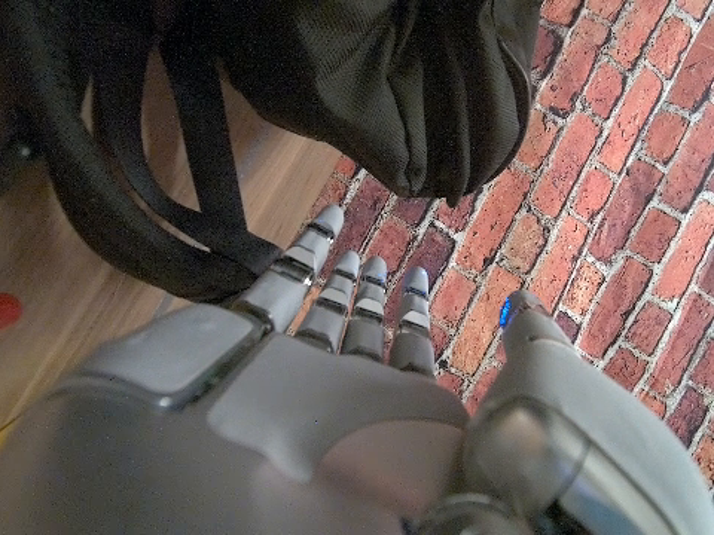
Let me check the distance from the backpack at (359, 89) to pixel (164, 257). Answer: 118 millimetres.
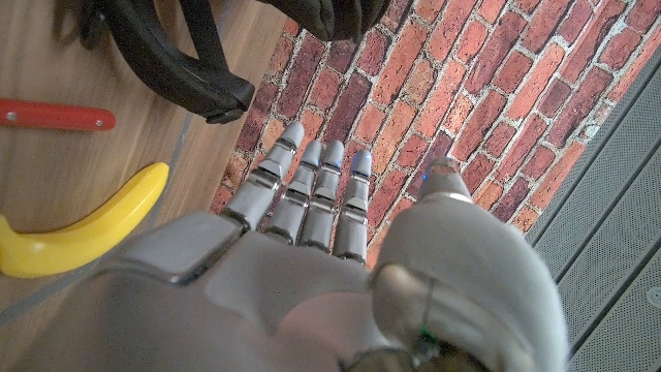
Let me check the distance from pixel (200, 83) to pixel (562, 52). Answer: 822 millimetres.
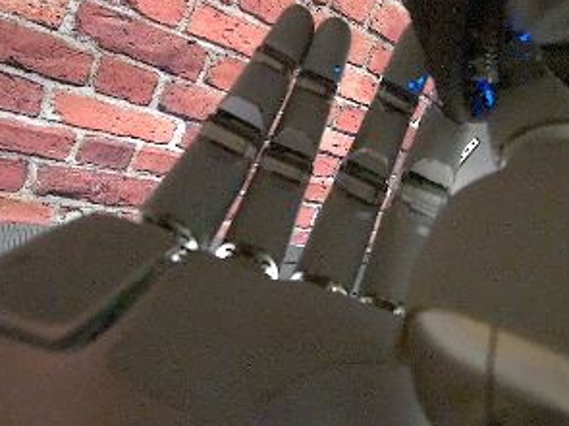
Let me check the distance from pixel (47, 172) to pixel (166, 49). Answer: 281 millimetres.
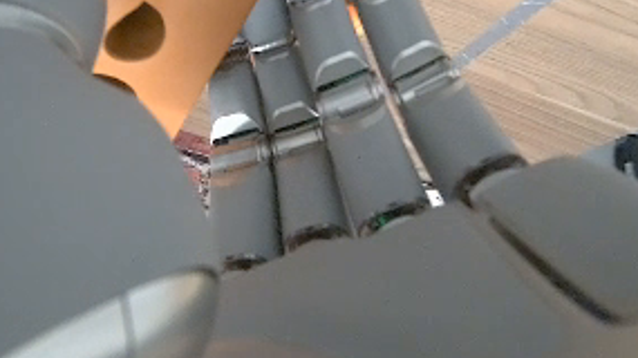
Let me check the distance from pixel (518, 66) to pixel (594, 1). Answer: 93 millimetres.
